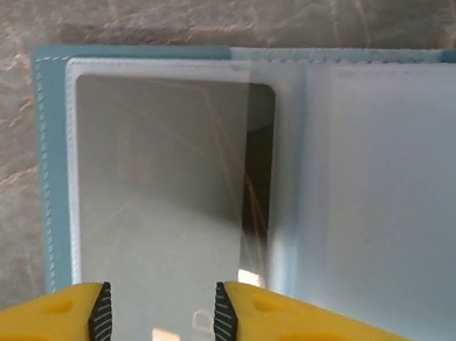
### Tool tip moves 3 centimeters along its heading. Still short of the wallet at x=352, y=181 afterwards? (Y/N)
N.

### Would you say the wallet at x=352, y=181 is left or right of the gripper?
Right.

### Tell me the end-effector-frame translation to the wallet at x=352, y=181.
Right by 4.0 centimeters, up by 2.1 centimeters, forward by 1.2 centimeters.

